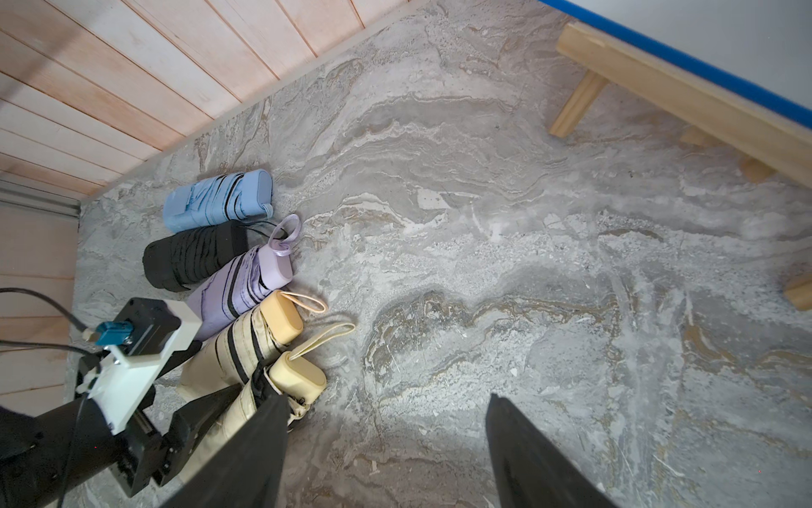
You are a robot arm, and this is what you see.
1. After spinning the image half a turn, is the wooden stand located at x=659, y=88 on the left-hand side?
A) no
B) yes
B)
2. Rotating the image by a full turn, which half holds the wooden stand located at x=659, y=88, right or left?
A) right
B) left
A)
3. Which direction, left or right, would you tug the orange-tan handle located at x=283, y=317 to get it farther from the middle of the image?
A) left
B) right
A)
